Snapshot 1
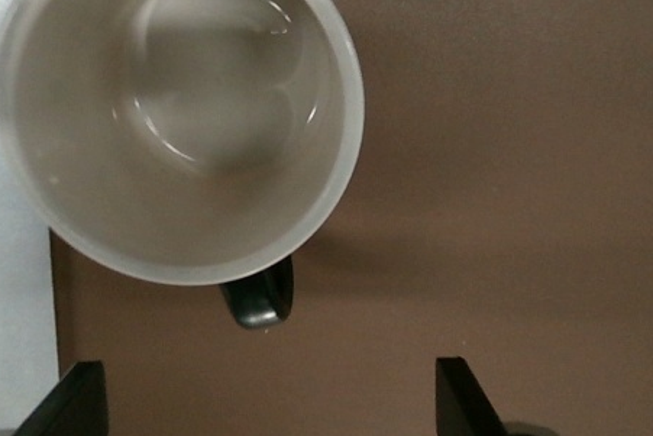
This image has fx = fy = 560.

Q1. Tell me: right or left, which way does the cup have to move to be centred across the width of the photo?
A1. right

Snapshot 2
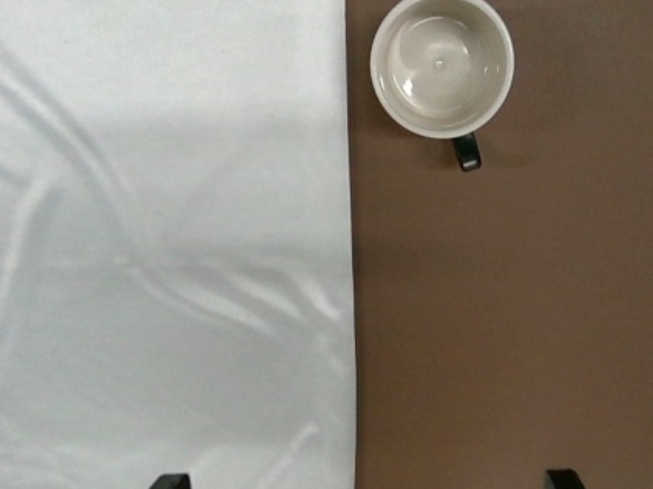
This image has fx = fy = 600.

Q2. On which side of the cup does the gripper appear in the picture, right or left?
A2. left

